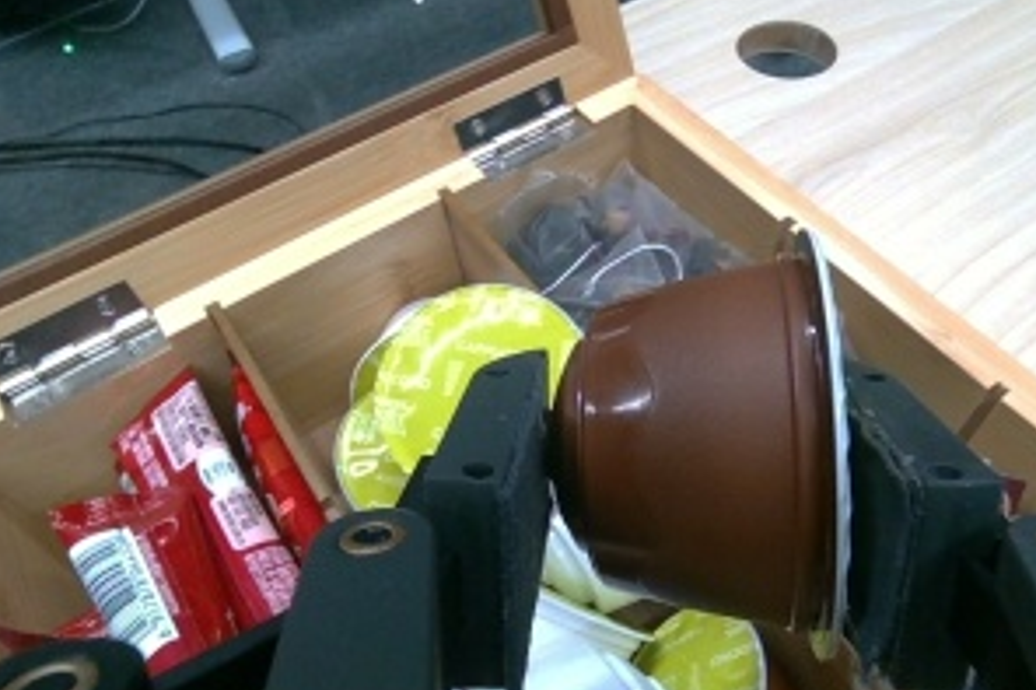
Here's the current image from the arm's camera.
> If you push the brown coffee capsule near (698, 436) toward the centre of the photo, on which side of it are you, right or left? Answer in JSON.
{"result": "right"}
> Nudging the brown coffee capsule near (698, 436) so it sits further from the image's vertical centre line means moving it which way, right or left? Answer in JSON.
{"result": "right"}
